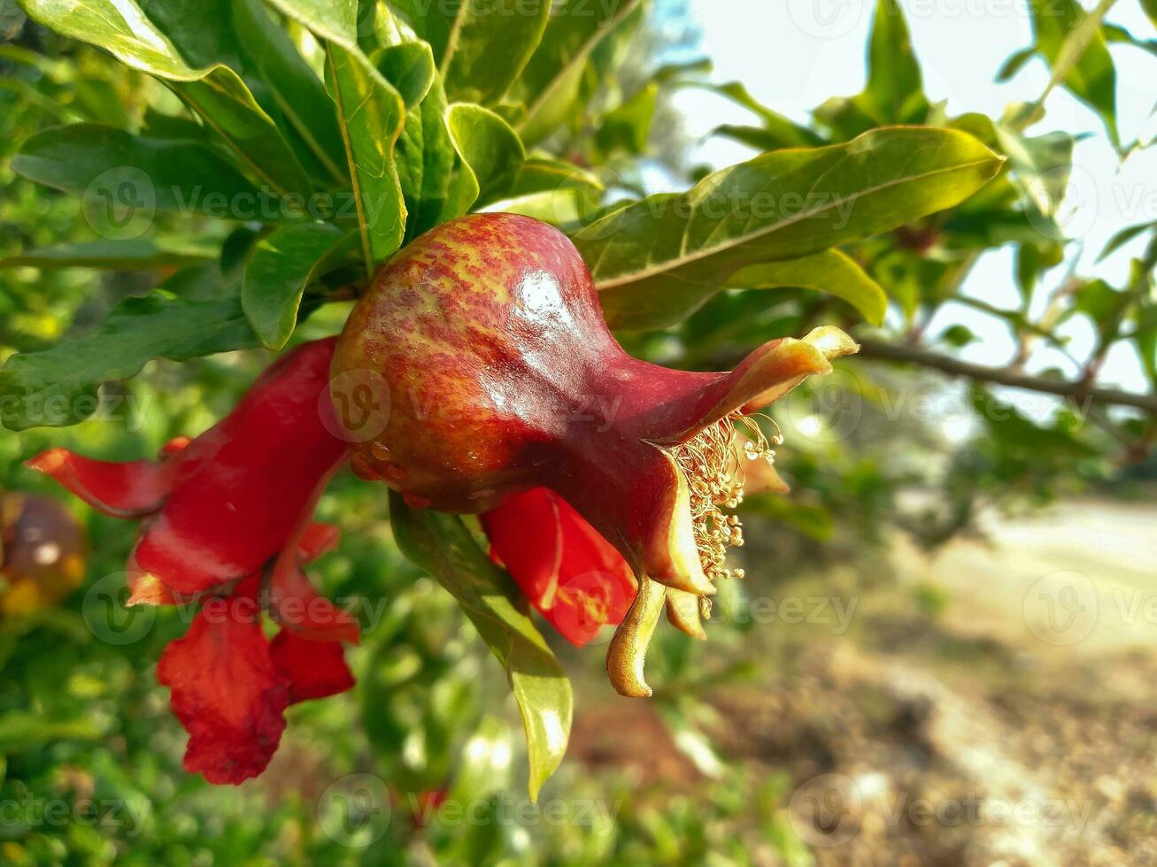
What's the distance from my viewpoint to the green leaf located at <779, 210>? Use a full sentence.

The camera sees the green leaf located at <779, 210> at a depth of 4.7 inches.

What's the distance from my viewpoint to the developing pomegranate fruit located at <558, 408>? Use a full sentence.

The camera sees the developing pomegranate fruit located at <558, 408> at a depth of 4.2 inches.

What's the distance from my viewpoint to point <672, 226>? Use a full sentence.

The camera sees point <672, 226> at a depth of 4.8 inches.

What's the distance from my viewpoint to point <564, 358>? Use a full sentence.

The camera sees point <564, 358> at a depth of 4.2 inches.

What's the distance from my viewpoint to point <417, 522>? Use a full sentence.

The camera sees point <417, 522> at a depth of 4.7 inches.

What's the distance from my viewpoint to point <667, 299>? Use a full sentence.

The camera sees point <667, 299> at a depth of 5.0 inches.

